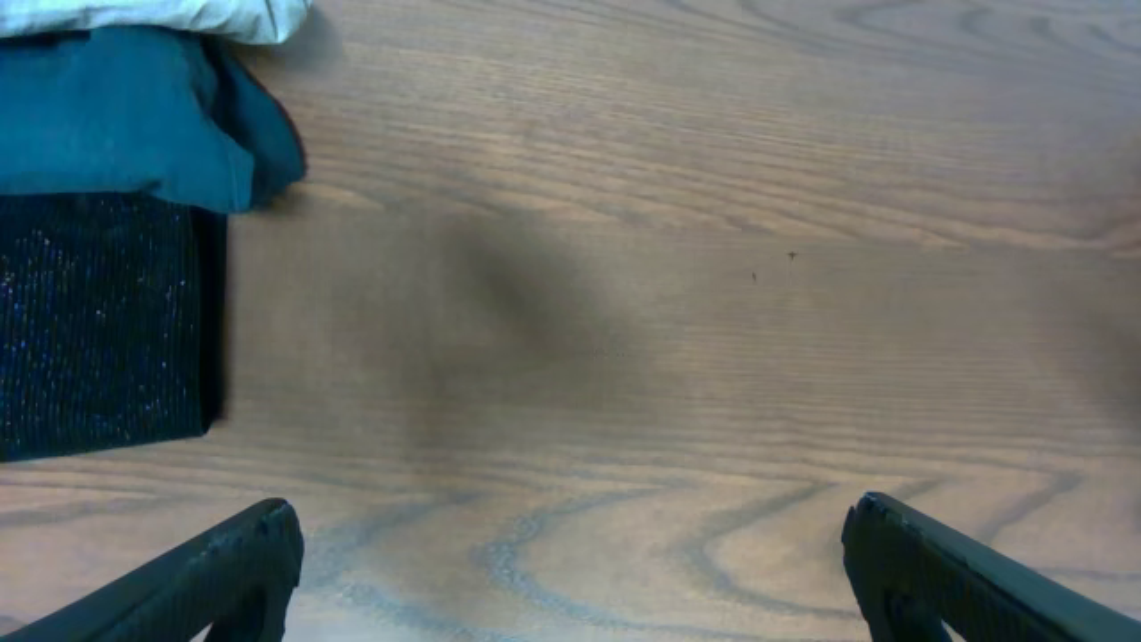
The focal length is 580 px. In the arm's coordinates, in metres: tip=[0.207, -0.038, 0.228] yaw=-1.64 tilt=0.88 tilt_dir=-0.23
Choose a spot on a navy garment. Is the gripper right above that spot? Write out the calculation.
Navy garment: pixel (136, 113)
Spot straight below the gripper: (482, 557)
Error right in the picture: about -0.173 m
Error up in the picture: about 0.176 m
Picture right, in the arm's axes = (cos(yaw), sin(yaw)) = (cos(-1.64), sin(-1.64)) = (-0.069, -0.998)
Picture up, in the arm's axes = (-sin(yaw), cos(yaw)) = (0.998, -0.069)
Move = error right * picture right + error up * picture up = -0.173 * (-0.069, -0.998) + 0.176 * (0.998, -0.069) = (0.188, 0.161) m
Goal = tip + move = (0.207, -0.038) + (0.188, 0.161) = (0.395, 0.123) m
Distance to move = sqrt(0.188^2 + 0.161^2) = 0.248 m
Lined up (within 0.02 m)? 0.248 >= 0.02, so no
